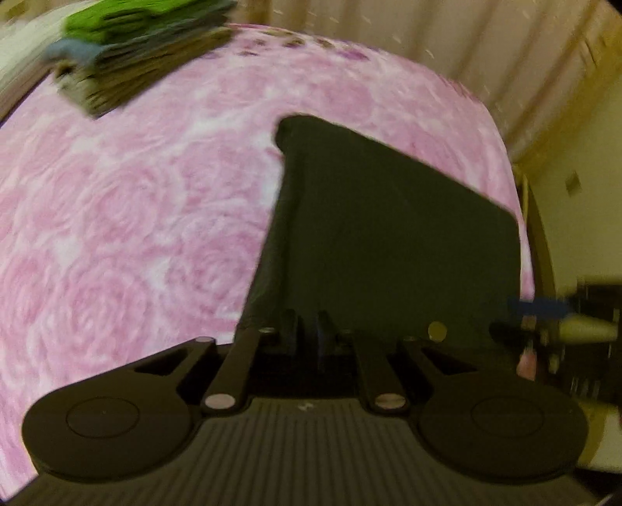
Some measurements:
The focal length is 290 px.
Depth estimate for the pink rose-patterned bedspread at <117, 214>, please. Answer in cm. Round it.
25 centimeters.

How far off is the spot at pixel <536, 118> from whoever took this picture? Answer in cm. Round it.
85 centimeters.

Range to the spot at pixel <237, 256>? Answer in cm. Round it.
25 centimeters.

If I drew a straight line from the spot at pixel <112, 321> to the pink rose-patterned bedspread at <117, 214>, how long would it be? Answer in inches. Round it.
4 inches.

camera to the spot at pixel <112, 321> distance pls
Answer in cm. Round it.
21 centimeters.

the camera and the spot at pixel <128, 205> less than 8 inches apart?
No.

